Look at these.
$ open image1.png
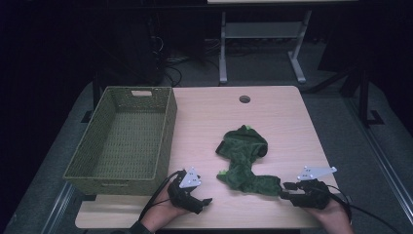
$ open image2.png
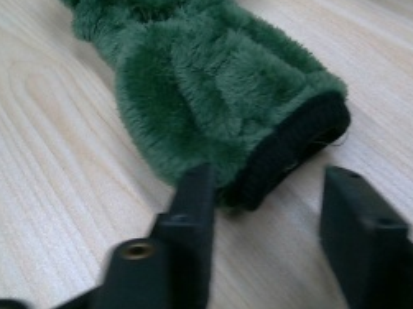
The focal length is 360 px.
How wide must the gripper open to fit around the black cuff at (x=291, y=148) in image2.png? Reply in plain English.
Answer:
My estimate is 1.2 cm.
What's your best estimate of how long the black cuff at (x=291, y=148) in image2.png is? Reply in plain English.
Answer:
Estimated 4.2 cm.
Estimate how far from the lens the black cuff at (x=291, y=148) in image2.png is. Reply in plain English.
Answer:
I'd say 9.5 cm.
